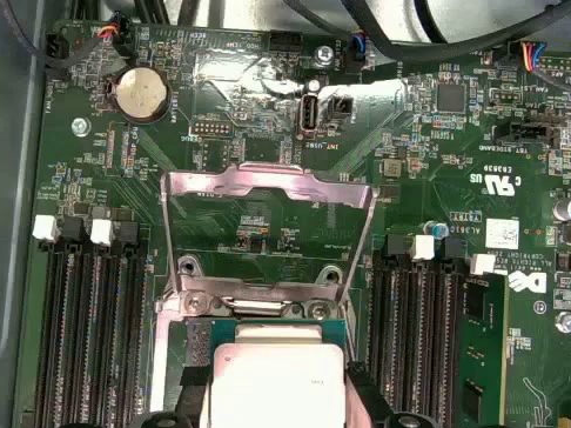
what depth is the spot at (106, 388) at 173 mm
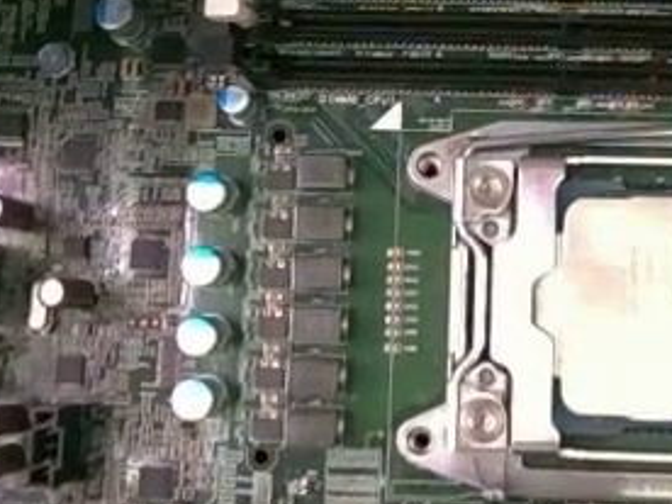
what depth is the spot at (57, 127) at 214 mm
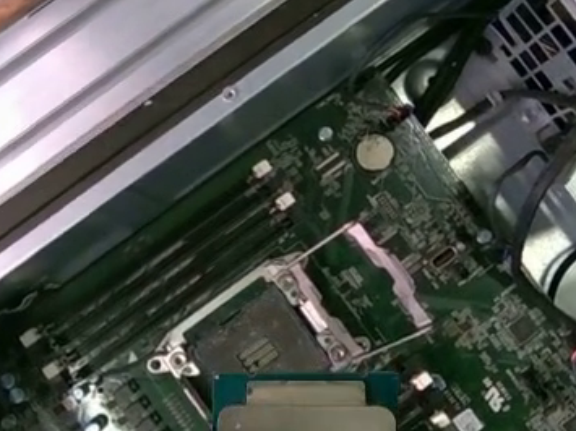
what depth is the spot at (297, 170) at 348 mm
